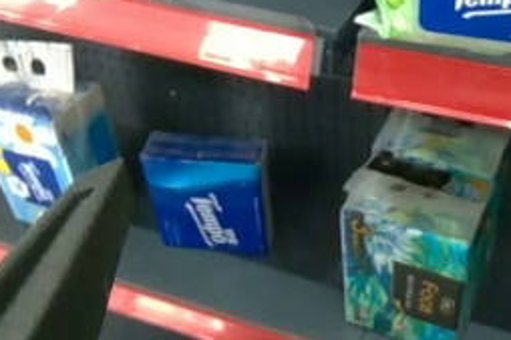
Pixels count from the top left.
> If the robot was trying to centre the teal box at (x=45, y=131), did its aim overshoot to the left?
No.
> Which half of the picture (right or left) would you mask so that the teal box at (x=45, y=131) stays visible?
Right.
